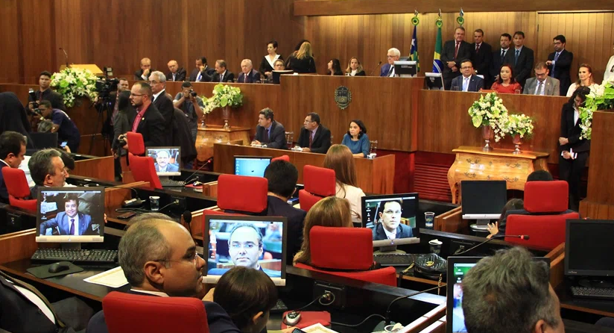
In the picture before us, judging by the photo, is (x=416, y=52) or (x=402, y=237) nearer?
(x=402, y=237)

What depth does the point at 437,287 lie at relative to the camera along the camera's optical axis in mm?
4562

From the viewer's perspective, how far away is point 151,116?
831 centimetres

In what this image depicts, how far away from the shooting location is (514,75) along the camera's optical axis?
37.0 ft

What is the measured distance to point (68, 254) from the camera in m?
4.68

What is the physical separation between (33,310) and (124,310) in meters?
1.12

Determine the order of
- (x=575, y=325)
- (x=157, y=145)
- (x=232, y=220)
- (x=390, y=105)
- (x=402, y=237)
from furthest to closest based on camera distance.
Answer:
(x=390, y=105)
(x=157, y=145)
(x=402, y=237)
(x=232, y=220)
(x=575, y=325)

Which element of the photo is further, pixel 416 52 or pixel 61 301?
pixel 416 52

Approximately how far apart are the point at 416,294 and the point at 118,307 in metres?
1.65

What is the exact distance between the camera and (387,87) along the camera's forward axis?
9952 millimetres

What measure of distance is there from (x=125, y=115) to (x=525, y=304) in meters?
7.36

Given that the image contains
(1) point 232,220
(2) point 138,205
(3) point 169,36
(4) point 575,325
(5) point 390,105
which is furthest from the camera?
(3) point 169,36

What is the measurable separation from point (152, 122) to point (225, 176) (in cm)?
324

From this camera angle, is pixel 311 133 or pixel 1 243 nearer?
pixel 1 243

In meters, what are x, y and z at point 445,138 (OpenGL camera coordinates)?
(1.76, 0.36, -9.73)

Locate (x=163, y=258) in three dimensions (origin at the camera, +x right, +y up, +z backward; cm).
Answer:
(-53, -34, -280)

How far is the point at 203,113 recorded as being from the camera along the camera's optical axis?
1166cm

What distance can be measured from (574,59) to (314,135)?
4.63 metres

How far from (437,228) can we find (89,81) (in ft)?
25.6

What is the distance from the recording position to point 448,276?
10.8 ft

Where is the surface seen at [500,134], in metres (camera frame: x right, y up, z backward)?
(2.31, 0.38, -9.16)

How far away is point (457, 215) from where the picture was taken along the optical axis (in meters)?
6.22

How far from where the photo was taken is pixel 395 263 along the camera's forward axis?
496 centimetres
